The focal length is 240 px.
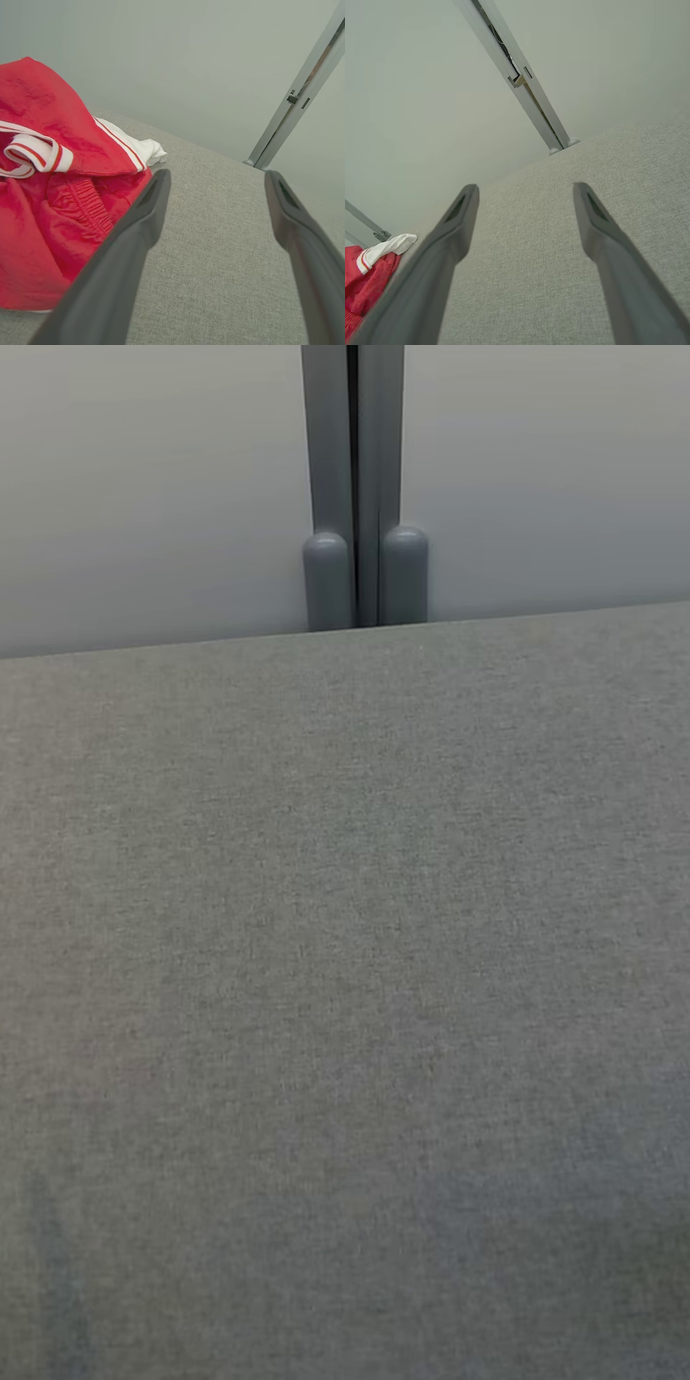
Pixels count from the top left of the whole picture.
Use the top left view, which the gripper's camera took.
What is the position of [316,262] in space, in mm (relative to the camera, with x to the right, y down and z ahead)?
(41, 26, 61)

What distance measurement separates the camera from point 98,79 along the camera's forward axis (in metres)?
0.73

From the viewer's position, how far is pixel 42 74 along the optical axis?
24.6 centimetres

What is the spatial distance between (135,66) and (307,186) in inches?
26.94

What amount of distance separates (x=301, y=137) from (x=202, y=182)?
19.83 inches

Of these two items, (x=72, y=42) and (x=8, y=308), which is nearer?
(x=8, y=308)

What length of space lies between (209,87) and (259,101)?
154mm

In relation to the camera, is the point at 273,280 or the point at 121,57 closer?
the point at 273,280

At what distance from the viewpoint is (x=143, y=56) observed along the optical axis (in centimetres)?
66.2

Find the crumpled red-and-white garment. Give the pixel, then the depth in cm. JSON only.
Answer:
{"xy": [23, 215], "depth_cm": 18.6}

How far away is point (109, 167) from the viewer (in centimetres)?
23.1

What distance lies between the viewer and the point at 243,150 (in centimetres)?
75.1

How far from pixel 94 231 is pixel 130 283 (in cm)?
13.4

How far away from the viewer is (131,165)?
0.819 ft

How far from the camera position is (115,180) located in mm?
250

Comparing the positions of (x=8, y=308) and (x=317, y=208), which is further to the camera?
(x=317, y=208)

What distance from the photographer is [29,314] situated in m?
0.18

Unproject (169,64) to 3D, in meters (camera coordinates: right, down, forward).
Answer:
(-0.008, -0.304, 0.657)
